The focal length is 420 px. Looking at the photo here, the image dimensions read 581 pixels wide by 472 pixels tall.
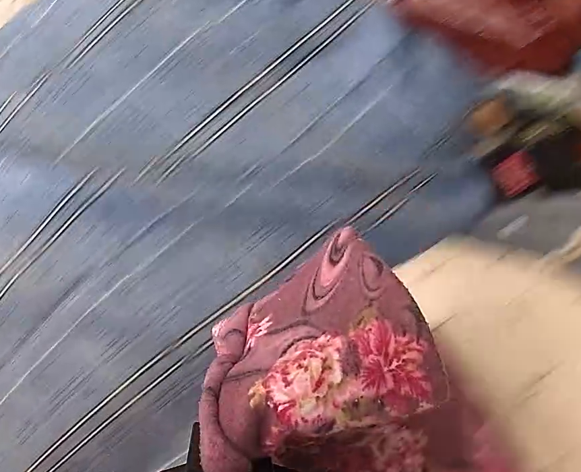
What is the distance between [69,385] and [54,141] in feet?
0.70

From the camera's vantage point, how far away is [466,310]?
24.5cm

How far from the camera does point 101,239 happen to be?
0.31 meters

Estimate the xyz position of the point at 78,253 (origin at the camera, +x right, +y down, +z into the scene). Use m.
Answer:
(-0.171, 0.009, 0.307)

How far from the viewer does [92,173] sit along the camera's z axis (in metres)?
0.31

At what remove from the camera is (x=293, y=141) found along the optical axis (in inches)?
12.90

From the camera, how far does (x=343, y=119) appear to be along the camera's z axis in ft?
1.11

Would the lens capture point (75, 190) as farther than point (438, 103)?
No

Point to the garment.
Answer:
[323, 377]

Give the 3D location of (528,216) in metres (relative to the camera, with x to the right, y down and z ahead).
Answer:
(0.201, -0.027, 0.310)

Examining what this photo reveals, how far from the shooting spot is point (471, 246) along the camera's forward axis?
285 millimetres

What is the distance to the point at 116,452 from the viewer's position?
30.9cm

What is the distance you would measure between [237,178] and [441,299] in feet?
0.57

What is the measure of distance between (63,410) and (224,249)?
204 millimetres

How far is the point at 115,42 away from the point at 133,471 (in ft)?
1.27

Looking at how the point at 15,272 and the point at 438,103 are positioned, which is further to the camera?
the point at 438,103

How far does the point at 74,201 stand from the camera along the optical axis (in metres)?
0.31
